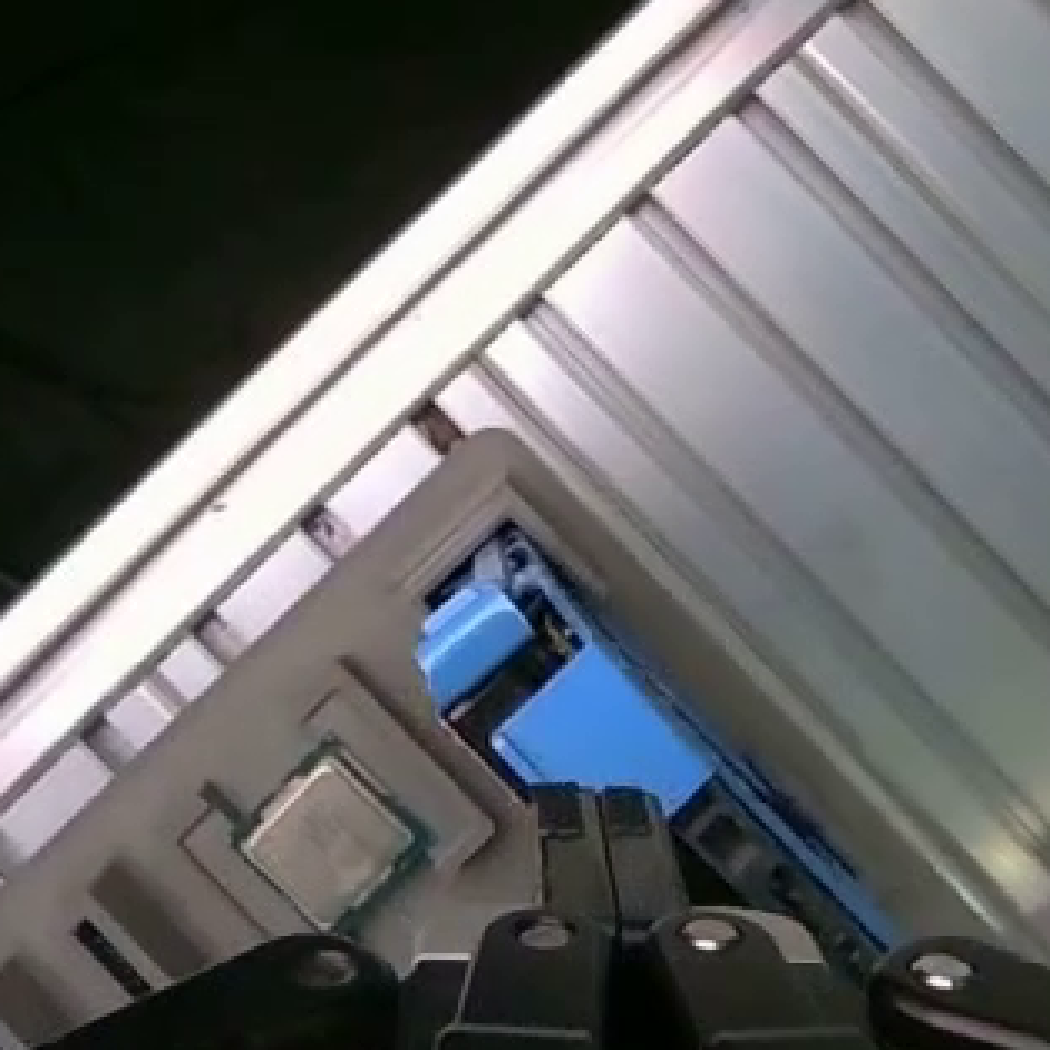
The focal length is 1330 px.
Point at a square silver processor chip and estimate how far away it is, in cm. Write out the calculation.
Position in the image: (329, 841)
Edge pixels: (277, 792), (376, 891)
Apparent span = √((376 − 277)² + (891 − 792)²) = 140 px
Actual span ≈ 3.5 cm
Depth = focal length × actual span / apparent span = 1330 × 3.5 / 140 = 33.2 cm
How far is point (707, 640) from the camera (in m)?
0.34
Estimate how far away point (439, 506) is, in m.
0.34
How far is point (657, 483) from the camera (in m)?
0.35
